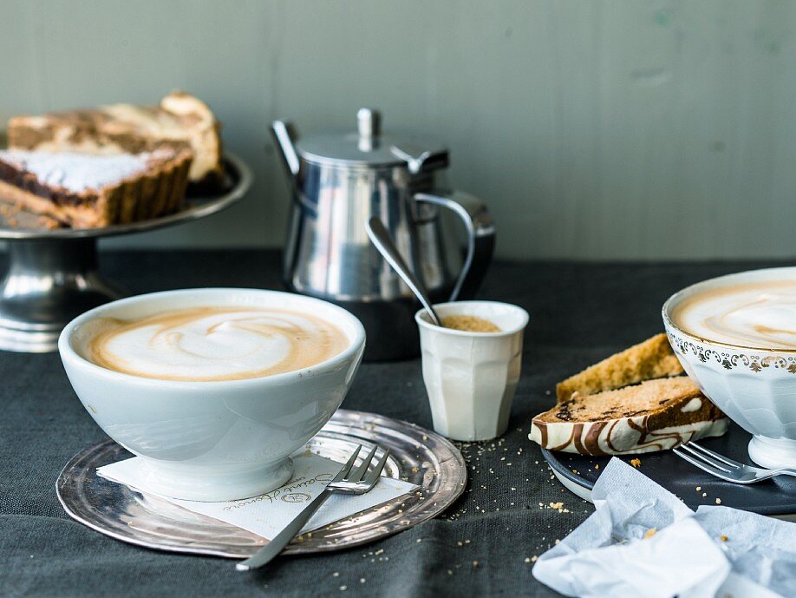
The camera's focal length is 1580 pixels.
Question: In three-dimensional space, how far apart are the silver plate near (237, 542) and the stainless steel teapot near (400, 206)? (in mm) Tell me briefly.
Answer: Roughly 308 millimeters in a straight line.

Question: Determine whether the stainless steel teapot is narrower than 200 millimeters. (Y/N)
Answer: Y.

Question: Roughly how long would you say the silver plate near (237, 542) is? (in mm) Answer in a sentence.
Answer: I'd say 187 millimeters.

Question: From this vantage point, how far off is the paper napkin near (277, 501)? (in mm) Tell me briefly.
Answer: About 733 millimeters.

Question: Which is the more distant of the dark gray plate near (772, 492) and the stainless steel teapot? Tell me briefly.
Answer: the stainless steel teapot

